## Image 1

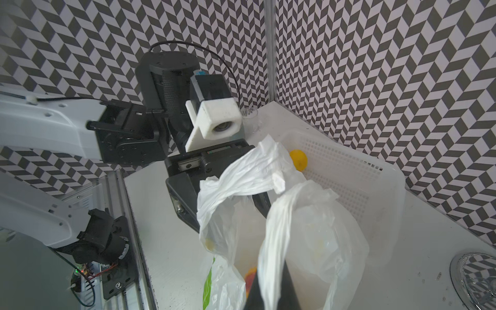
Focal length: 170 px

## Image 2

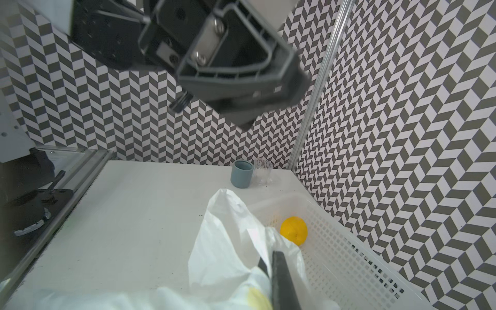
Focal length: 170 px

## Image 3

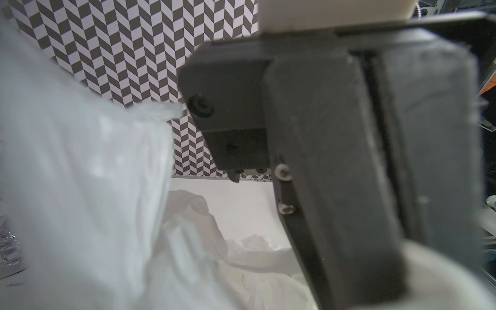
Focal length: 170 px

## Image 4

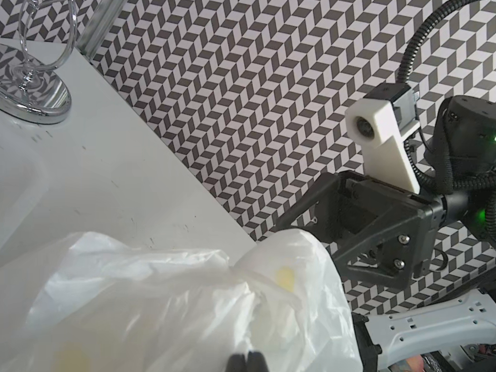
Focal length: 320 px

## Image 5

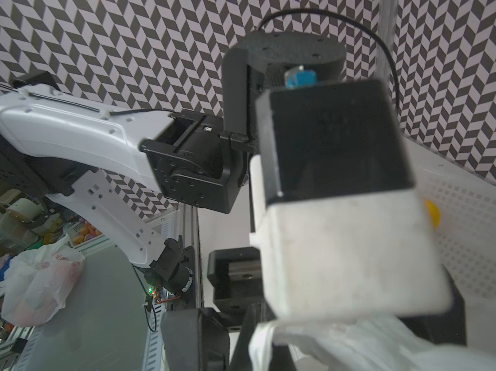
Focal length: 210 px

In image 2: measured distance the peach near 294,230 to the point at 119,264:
37.9cm
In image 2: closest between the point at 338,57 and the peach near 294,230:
The peach near 294,230
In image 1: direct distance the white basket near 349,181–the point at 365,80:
28.0cm
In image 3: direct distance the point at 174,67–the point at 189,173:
30.8cm
